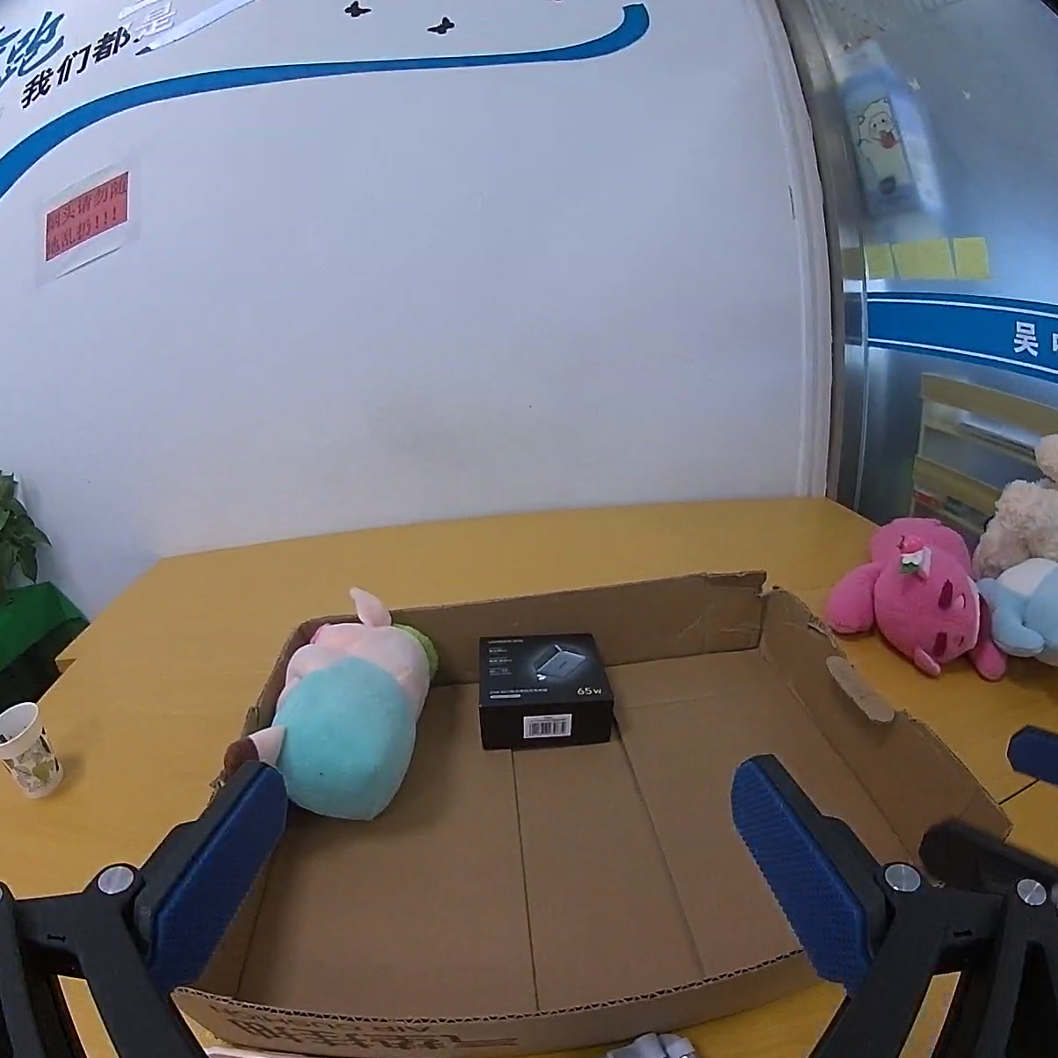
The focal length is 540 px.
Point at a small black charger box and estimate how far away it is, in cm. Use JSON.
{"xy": [544, 690], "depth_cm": 40.1}
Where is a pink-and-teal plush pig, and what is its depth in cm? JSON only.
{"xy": [353, 718], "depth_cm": 31.5}
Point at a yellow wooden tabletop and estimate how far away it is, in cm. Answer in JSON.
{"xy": [172, 599], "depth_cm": 74.0}
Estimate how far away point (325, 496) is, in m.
0.923
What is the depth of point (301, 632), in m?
0.448
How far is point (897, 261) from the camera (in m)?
0.649
